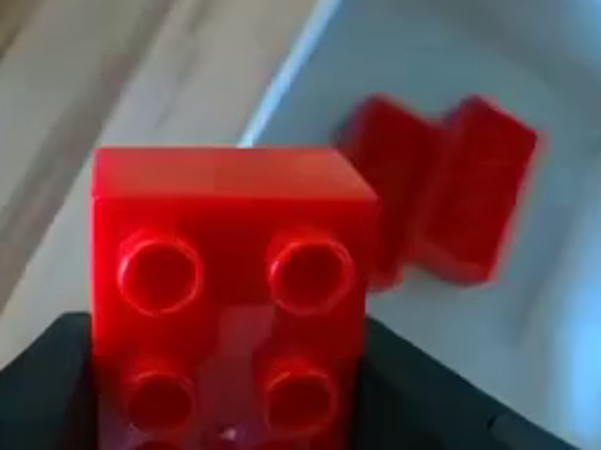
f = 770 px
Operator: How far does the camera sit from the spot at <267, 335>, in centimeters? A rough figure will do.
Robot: 9cm.
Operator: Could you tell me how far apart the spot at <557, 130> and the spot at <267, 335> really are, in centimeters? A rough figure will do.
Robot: 27cm.
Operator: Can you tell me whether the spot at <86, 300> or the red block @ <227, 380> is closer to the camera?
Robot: The red block @ <227, 380>.
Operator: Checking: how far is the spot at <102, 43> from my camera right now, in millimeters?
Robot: 271mm.
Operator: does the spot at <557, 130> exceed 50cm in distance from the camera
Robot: No.
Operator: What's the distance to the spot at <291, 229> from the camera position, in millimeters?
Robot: 85mm.
